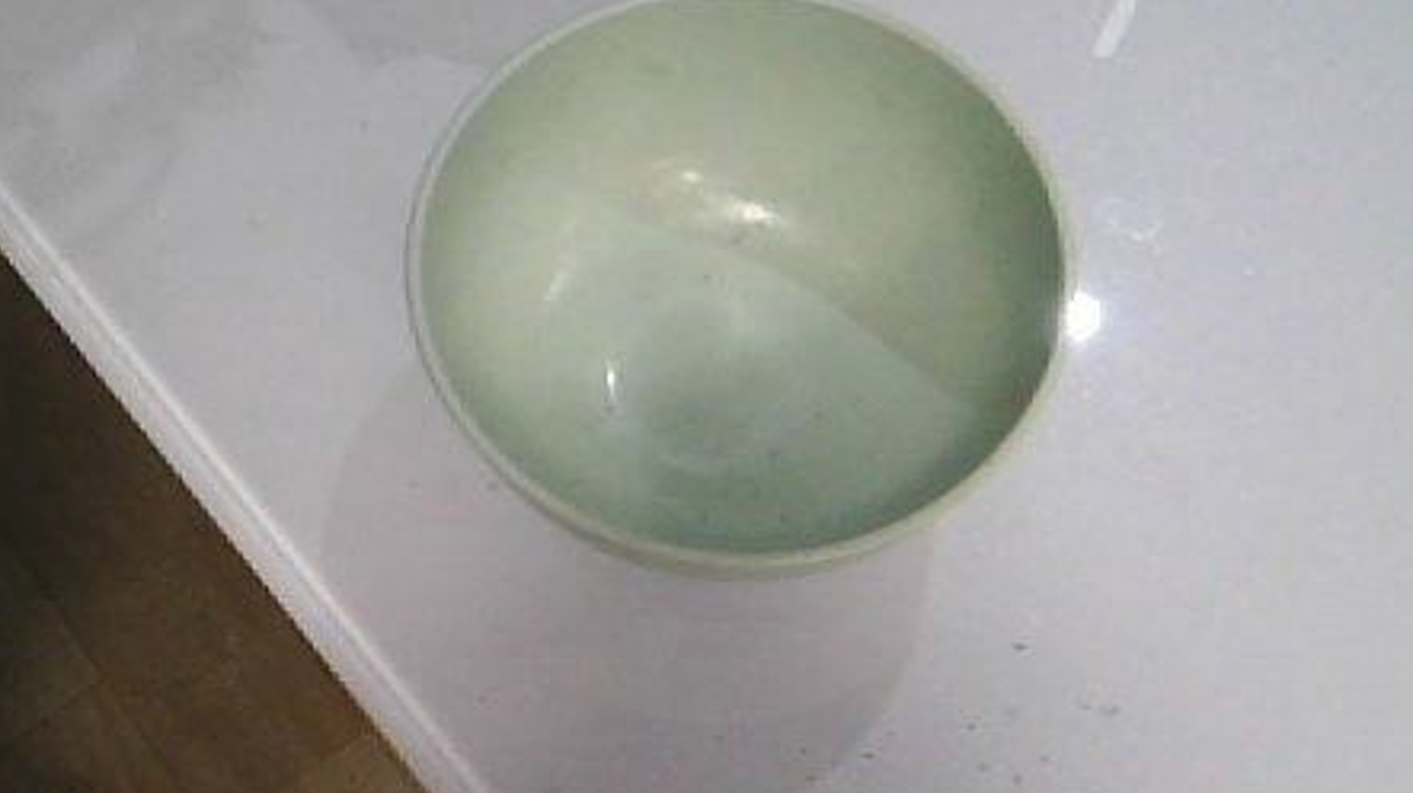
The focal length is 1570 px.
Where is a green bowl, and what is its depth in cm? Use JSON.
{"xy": [736, 266], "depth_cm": 37.3}
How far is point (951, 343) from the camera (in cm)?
34.9
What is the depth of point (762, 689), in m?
0.354
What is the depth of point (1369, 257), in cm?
40.7
